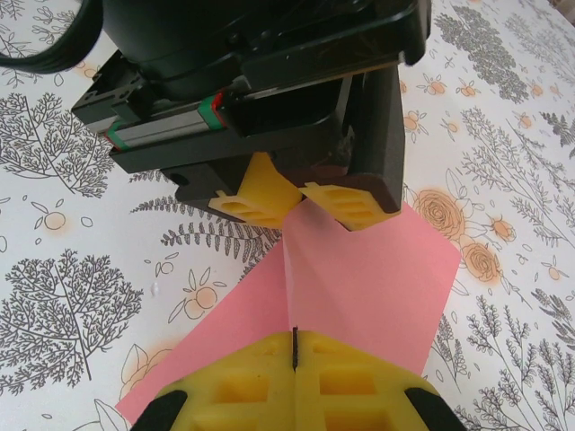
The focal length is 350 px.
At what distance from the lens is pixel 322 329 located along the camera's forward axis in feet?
0.60

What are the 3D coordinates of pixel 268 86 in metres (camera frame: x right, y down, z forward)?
(-0.005, -0.026, 0.072)

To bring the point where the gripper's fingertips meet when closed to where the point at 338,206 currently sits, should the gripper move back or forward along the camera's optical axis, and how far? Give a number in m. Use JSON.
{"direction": "forward", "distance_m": 0.024}

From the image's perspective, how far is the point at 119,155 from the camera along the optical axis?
0.334 feet

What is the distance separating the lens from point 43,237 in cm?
16.4

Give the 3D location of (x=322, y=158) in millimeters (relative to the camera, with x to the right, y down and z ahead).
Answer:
(8, -13, 84)

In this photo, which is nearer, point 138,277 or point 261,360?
point 261,360

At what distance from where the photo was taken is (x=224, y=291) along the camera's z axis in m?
0.18

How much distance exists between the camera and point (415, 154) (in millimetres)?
260

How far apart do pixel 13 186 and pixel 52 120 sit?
0.139 feet

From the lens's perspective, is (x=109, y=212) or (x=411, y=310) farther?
(x=411, y=310)

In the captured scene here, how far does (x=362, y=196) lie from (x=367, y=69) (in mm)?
46

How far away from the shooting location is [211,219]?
192 millimetres

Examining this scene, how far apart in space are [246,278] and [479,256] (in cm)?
16.1

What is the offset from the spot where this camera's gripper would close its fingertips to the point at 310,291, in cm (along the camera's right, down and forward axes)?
(1.0, 0.5, 9.6)

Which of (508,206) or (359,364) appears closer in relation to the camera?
(359,364)

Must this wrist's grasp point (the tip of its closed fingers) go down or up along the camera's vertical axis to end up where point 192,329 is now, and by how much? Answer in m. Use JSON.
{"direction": "down", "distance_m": 0.019}

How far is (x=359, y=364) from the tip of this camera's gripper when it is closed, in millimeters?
26

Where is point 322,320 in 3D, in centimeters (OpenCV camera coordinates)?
(1.7, 5.5, 18.5)

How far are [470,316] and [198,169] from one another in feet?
0.63

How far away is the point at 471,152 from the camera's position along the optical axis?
0.921ft

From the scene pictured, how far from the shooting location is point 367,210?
4.70 inches

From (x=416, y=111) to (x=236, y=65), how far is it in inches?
9.45

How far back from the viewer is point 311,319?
0.604 ft

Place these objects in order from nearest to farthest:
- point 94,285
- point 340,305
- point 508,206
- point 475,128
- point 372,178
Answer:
point 372,178 → point 94,285 → point 340,305 → point 508,206 → point 475,128

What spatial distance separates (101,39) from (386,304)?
23.9cm

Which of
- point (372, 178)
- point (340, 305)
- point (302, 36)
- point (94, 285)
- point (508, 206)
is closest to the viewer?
point (302, 36)
